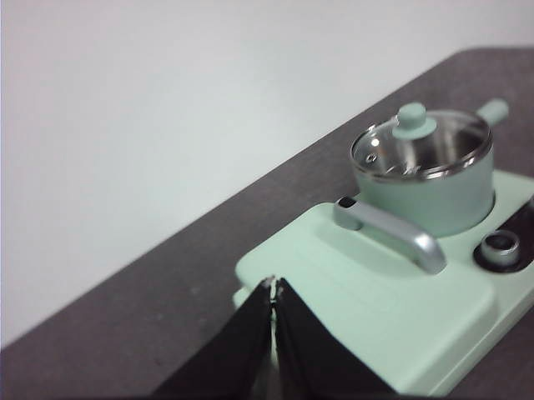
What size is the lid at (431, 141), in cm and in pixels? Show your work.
True span ≈ 15.6 cm
Edges: (355, 141), (491, 141)
Span in the image = 491 - 355 = 136 px
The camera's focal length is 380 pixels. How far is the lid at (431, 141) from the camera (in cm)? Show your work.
Distance = focal length × true span / span in the image = 380 × 15.6 / 136 = 43.6 cm
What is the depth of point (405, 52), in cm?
94.6
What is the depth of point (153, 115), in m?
0.685
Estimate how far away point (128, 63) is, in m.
0.640
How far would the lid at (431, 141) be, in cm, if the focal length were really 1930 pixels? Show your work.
Distance = focal length × true span / span in the image = 1930 × 15.6 / 136 = 221.4 cm
